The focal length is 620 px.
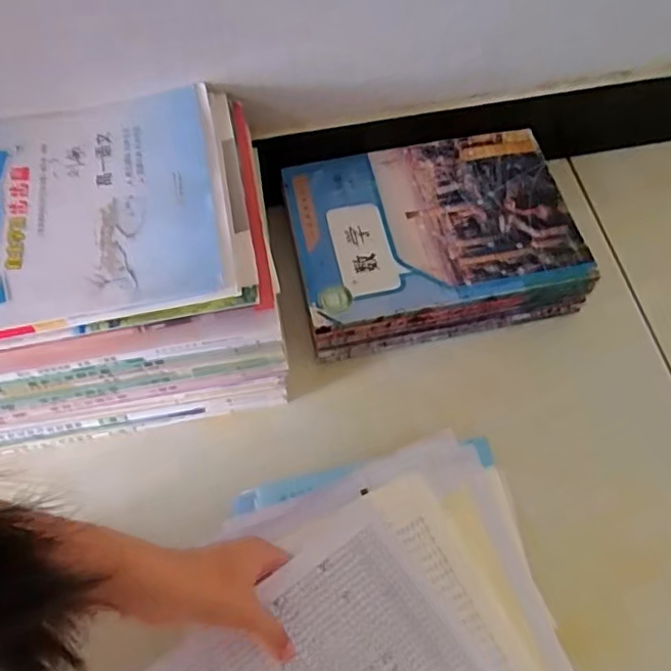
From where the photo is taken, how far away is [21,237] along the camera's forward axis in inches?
17.97

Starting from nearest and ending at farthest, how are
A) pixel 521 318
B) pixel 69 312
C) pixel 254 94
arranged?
pixel 69 312
pixel 254 94
pixel 521 318

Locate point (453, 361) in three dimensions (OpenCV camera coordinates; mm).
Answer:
(111, 24, 585)

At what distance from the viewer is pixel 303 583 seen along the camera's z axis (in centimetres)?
44.3

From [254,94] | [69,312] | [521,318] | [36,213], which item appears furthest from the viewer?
[521,318]

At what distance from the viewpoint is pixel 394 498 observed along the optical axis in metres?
0.49

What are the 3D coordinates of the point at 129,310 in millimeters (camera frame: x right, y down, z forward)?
(-140, -17, 424)

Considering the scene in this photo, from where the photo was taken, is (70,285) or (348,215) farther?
(348,215)

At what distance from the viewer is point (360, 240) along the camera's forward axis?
0.57 meters

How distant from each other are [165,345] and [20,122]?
0.771 feet

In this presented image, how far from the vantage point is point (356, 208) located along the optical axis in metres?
0.58

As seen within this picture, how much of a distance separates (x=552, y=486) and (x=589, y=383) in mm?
99

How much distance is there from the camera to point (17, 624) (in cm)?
25.9

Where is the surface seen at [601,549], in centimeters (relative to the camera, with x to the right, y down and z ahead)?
(21.6, 17.3, 50.4)

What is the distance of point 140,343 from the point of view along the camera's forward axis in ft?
1.43

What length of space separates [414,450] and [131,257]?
26.5 cm

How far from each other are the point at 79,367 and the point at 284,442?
9.08 inches

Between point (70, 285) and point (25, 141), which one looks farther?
point (25, 141)

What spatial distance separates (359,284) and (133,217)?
197mm

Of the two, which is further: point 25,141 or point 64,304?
point 25,141

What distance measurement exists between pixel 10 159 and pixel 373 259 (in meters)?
0.30

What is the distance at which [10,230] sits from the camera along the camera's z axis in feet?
1.51

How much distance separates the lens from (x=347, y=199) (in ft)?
1.92
